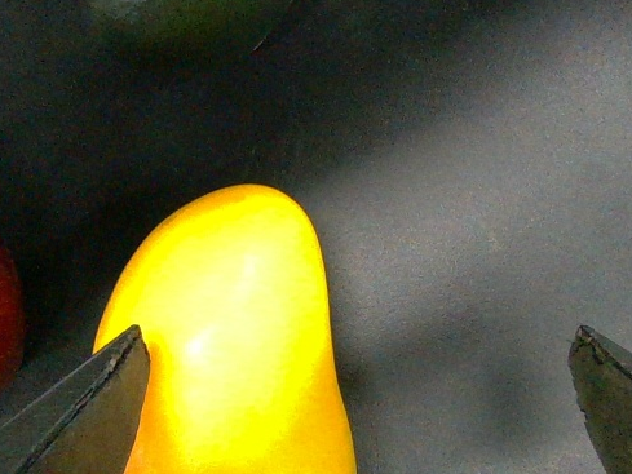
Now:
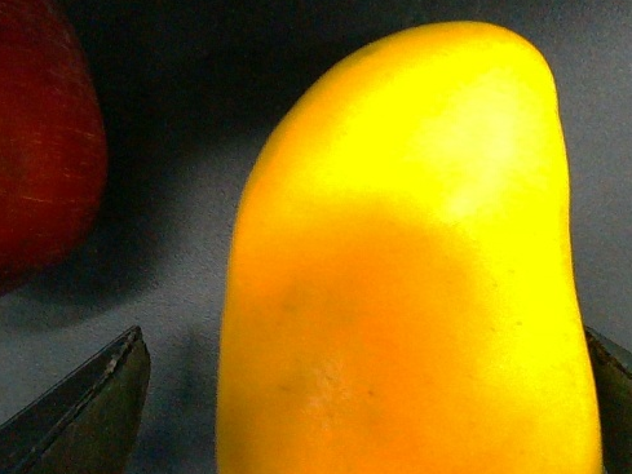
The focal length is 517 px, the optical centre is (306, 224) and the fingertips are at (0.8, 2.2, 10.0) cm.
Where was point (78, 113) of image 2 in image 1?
out of view
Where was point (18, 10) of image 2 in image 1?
out of view
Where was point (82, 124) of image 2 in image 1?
out of view
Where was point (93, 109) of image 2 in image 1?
[2, 289]
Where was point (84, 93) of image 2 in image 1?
out of view
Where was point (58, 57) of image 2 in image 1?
out of view
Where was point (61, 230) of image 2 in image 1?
out of view
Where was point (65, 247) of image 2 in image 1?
out of view
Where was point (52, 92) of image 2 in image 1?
out of view
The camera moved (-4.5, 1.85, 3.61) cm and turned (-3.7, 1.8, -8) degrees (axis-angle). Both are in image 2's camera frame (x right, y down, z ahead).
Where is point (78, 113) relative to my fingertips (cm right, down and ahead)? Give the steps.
In image 1: out of view, so can't triangulate
Depth by eye ~ 8.8 cm
Right of the camera = (x - centre x) * depth / focal length = (78 - 306) * 8.8 / 517 = -3.9 cm
Down from the camera = (y - centre y) * depth / focal length = (113 - 224) * 8.8 / 517 = -1.9 cm
From the fingertips = (right, down, depth) - fingertips = (-3.9, -1.9, 8.8) - (0.8, 2.2, 10.0) = (-4.7, -4.1, -1.2) cm
Would closing now pinch that exact spot? no
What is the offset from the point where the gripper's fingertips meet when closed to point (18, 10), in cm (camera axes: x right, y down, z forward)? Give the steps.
In image 1: out of view, so can't triangulate
Depth by eye ~ 8.1 cm
Right of the camera = (x - centre x) * depth / focal length = (18 - 306) * 8.1 / 517 = -4.5 cm
Down from the camera = (y - centre y) * depth / focal length = (10 - 224) * 8.1 / 517 = -3.4 cm
From the fingertips = (right, down, depth) - fingertips = (-4.5, -3.4, 8.1) - (0.8, 2.2, 10.0) = (-5.3, -5.6, -1.9) cm
Would closing now pinch that exact spot? no
